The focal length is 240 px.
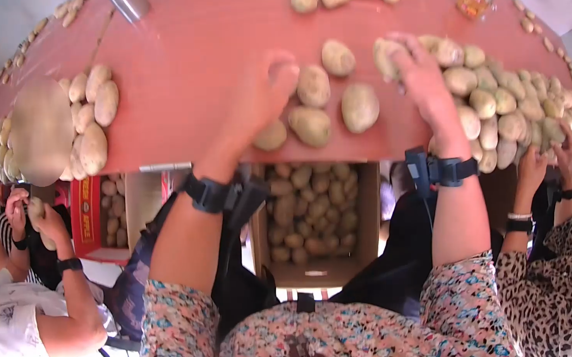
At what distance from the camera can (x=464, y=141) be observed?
0.23m

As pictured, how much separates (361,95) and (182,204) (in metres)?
0.28

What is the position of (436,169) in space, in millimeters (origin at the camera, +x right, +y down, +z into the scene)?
(195, -13, 267)

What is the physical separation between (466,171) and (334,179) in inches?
15.60

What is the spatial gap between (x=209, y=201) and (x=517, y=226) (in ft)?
1.67

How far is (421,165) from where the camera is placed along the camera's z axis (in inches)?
11.01

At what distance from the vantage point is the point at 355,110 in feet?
1.07

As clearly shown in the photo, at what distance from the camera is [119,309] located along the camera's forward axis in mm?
397

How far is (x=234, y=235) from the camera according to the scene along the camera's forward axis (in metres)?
0.30

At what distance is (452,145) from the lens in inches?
8.98

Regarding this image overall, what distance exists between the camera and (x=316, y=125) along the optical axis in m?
0.33

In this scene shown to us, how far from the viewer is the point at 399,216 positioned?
0.43m

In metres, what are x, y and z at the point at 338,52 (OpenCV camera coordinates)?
(0.081, -0.204, 0.339)

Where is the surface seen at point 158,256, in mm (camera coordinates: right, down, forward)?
(-158, 93, 250)

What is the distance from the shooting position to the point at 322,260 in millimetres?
655

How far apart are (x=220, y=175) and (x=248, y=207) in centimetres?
5.7
